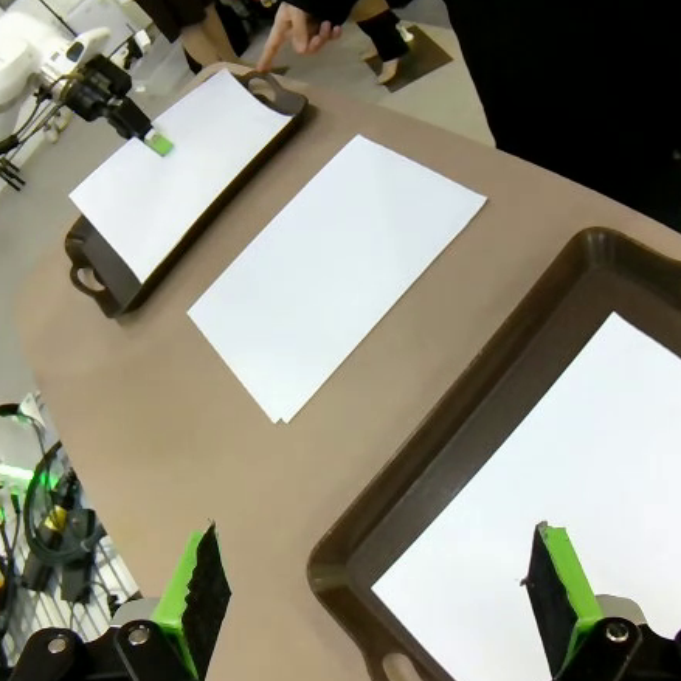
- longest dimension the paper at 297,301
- 30.1 cm
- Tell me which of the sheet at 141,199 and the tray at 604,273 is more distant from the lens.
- The sheet
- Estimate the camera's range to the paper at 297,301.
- 57.9 cm
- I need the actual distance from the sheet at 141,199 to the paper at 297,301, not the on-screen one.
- 39.8 cm
